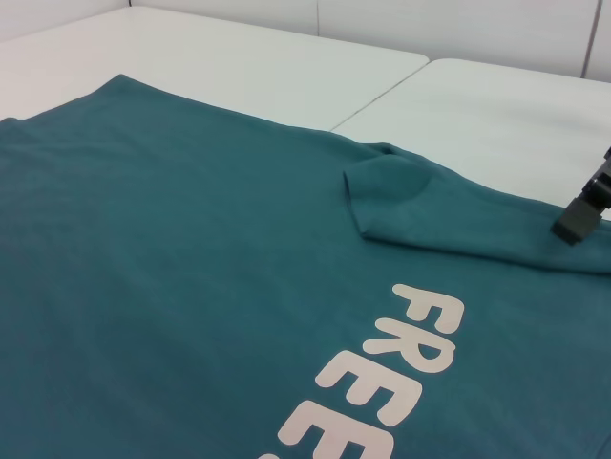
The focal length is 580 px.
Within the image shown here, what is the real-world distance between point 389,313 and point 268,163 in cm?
21.7

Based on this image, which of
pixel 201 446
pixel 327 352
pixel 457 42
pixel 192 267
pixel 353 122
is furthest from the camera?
pixel 457 42

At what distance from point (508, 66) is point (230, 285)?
549mm

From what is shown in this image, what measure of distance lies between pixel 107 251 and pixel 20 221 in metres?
0.090

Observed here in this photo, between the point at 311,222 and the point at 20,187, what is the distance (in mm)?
254

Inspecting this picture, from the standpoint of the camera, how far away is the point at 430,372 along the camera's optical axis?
0.321 meters

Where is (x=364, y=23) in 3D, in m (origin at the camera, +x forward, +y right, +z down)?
(0.829, 0.092, -0.296)

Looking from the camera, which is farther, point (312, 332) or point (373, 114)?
point (373, 114)

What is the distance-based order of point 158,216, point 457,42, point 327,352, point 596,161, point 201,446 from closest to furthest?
1. point 201,446
2. point 327,352
3. point 158,216
4. point 596,161
5. point 457,42

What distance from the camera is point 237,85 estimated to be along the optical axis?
0.699 m

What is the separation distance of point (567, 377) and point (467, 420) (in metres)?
0.065

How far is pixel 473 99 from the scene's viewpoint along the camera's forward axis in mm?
644

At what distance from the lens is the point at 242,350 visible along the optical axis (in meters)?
0.338

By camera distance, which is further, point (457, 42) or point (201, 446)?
point (457, 42)

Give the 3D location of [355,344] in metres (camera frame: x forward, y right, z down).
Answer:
(0.340, 0.033, 0.065)

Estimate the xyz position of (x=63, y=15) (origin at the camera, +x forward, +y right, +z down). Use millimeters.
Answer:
(927, -372, -343)

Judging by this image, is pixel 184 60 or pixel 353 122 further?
pixel 184 60

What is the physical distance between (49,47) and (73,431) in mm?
692

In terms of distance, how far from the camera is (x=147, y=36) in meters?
0.867

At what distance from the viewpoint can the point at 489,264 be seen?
1.303ft

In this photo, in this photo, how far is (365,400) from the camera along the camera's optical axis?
12.06 inches

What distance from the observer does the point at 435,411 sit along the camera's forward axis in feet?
0.984

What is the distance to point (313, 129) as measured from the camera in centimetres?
56.8
